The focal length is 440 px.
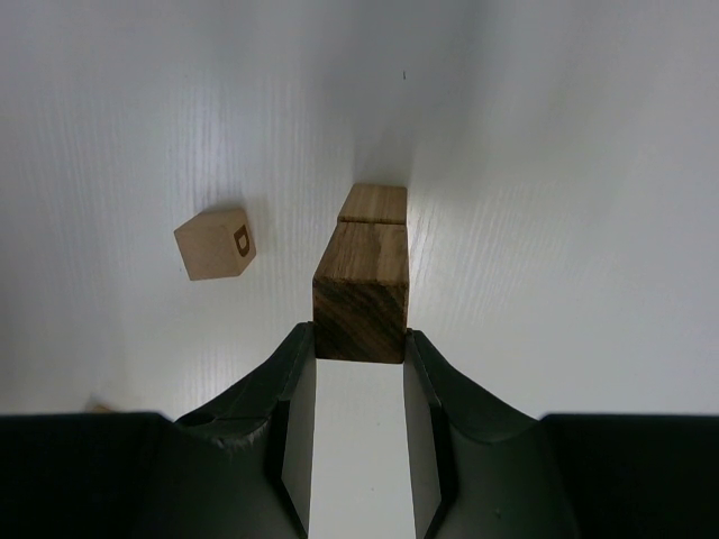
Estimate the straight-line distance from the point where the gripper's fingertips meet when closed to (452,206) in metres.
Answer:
0.12

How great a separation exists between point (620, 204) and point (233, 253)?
8.17 inches

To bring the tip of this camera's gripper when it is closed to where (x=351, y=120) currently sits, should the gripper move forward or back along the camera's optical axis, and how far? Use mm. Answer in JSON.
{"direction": "forward", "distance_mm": 77}

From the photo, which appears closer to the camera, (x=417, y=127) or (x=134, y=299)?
(x=417, y=127)

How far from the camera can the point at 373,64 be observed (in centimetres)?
21.4

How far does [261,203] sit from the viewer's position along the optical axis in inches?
9.83

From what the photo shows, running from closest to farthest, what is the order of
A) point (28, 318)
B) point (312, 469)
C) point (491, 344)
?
point (312, 469) → point (491, 344) → point (28, 318)

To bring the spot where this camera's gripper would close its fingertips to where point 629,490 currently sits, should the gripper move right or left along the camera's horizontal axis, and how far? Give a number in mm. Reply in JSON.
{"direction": "right", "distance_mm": 21}

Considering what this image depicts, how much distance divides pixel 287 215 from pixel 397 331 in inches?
5.36

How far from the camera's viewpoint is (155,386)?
1.038 feet

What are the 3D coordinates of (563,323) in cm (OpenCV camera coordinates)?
(11.9, 3.0, 26.8)

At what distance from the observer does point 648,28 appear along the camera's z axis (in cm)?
19.8

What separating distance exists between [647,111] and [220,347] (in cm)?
28.0

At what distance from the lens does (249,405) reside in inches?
3.21

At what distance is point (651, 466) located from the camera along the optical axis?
31 millimetres

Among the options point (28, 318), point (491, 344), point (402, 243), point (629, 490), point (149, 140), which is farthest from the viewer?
point (28, 318)

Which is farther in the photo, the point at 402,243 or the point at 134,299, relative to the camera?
the point at 134,299

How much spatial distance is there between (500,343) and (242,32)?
8.87 inches

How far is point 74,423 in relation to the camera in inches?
1.33

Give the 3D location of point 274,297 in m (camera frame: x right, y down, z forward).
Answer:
(-0.058, 0.014, 0.276)

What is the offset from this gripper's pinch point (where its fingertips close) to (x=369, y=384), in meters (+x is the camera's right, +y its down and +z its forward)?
(0.004, 0.053, 0.150)

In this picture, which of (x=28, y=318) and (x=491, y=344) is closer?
(x=491, y=344)

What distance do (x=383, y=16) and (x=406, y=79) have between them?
0.097ft

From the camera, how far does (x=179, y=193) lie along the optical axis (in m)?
0.25

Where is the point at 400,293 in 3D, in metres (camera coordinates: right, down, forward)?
(0.010, 0.006, 0.133)

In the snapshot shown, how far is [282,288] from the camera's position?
27.2 centimetres

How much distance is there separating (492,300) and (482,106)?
0.363 feet
